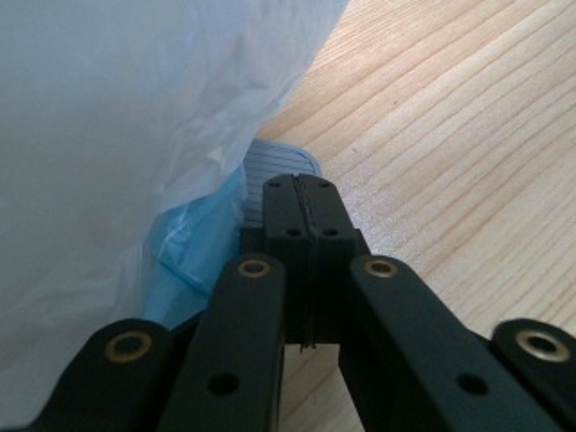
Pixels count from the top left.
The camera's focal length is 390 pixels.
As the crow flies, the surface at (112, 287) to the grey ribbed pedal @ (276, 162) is 0.065 m.
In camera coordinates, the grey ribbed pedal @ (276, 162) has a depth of 0.134 m.
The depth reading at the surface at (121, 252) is 0.105 m.
